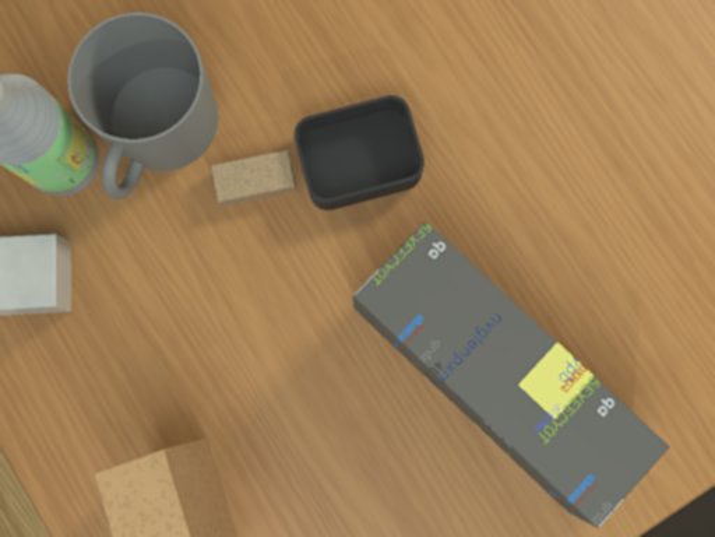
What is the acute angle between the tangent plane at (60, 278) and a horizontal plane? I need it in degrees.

88°

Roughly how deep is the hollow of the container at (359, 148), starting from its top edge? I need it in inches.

1 in

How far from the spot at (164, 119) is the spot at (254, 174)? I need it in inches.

3 in

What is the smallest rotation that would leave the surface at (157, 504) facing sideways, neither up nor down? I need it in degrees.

90°

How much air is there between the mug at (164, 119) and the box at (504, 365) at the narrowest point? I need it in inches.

6 in

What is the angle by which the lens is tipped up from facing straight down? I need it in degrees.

8°

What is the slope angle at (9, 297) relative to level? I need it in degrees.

0°

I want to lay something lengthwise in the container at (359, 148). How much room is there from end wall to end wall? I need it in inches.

3 in

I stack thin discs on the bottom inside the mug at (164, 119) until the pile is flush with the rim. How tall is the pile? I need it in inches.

3 in

